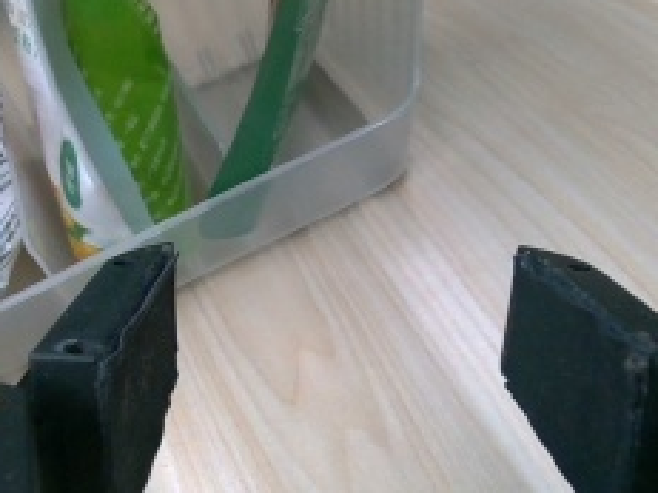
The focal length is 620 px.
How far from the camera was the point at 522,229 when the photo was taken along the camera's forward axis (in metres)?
0.262

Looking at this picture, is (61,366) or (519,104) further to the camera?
(519,104)

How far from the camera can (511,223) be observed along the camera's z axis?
0.868 feet

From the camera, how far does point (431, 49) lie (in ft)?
1.100

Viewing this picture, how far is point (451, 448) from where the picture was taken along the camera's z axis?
21.5 centimetres

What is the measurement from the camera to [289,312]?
254 millimetres

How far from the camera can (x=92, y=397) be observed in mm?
66

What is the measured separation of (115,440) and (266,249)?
0.206m

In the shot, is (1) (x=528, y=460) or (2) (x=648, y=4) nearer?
(1) (x=528, y=460)

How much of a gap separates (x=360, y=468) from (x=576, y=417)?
0.464ft

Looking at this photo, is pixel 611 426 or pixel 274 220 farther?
pixel 274 220

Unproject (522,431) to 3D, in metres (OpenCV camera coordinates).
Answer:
(0.065, 0.063, 0.215)

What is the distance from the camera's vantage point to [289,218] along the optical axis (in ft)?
0.850

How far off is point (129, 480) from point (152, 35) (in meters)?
0.200

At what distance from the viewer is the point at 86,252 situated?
0.234 meters

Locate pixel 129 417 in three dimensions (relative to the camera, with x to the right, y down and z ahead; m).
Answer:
(-0.024, 0.021, 0.074)

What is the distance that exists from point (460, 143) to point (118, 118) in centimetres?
15.8
